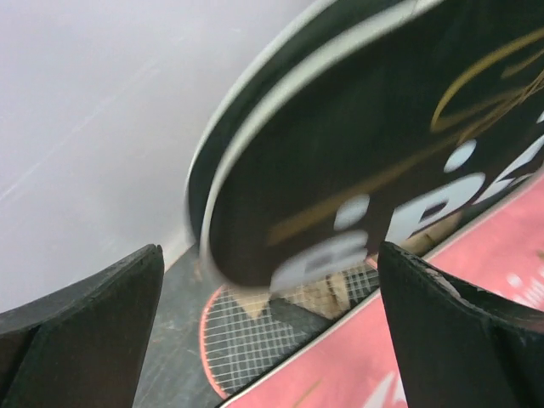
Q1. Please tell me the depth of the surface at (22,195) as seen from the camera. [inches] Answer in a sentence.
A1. The depth of the surface at (22,195) is 15.5 in.

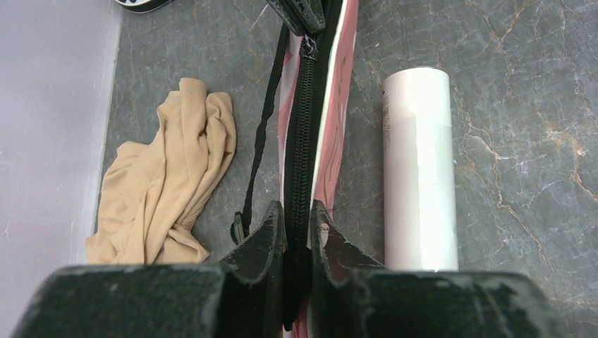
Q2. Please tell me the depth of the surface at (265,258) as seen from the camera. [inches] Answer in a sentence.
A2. The depth of the surface at (265,258) is 3.2 in.

